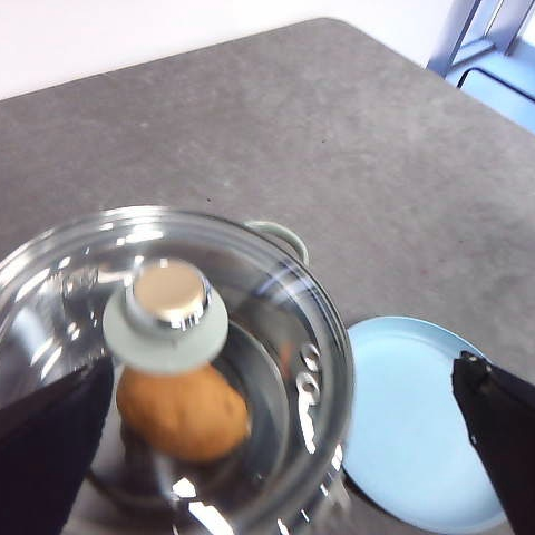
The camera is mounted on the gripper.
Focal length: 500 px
Starting from the current fingertip position, how should the arm move in the gripper frame to reach the smooth orange-brown potato seen at (183, 412)? Roughly is fine.
7 cm left, 13 cm down, 16 cm forward
How far from the tips of my gripper is the lid seen at (143, 357)? Roughly is fine.
About 17 cm
